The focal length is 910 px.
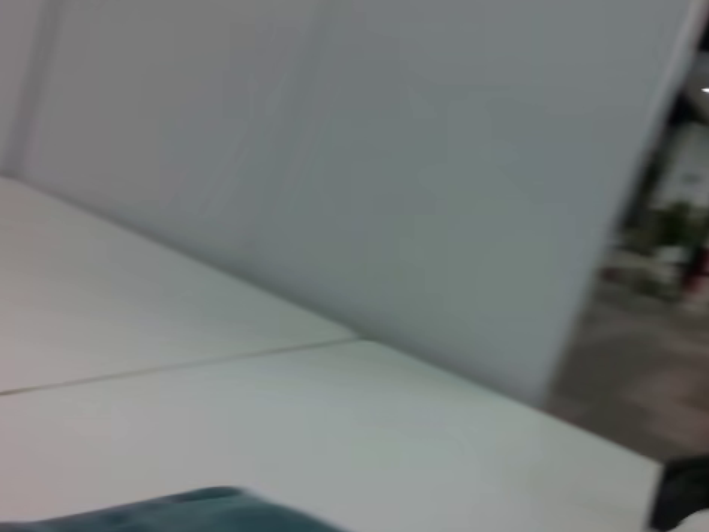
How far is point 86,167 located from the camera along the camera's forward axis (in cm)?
119.7

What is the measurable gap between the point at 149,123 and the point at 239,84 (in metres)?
0.14

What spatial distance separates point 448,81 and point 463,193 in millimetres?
118

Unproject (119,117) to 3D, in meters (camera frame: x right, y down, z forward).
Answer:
(-0.299, -0.189, 1.172)

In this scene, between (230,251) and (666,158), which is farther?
(666,158)

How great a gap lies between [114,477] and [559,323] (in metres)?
0.54

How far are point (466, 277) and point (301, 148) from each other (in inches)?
9.82

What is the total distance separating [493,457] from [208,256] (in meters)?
0.52

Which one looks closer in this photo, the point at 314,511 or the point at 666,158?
the point at 314,511

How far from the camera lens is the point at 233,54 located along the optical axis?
1.09m

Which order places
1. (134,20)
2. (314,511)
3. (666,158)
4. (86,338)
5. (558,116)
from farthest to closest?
(666,158) → (134,20) → (558,116) → (86,338) → (314,511)

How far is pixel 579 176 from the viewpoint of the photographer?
35.70 inches

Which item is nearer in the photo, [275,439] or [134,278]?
[275,439]

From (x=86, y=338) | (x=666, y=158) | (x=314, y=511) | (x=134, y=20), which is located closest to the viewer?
(x=314, y=511)

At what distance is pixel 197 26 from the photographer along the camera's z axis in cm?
111.7

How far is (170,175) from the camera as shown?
1137 millimetres

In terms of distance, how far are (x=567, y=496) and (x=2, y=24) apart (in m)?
0.90

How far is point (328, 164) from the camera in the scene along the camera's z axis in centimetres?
103.6

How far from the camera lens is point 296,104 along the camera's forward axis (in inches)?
41.53

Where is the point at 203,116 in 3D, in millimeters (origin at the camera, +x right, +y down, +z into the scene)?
(-183, -181, 1115)

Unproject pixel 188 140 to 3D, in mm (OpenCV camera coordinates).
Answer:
(-203, -154, 1125)

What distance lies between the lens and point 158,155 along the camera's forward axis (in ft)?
3.76

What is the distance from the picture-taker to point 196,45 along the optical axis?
3.669 ft
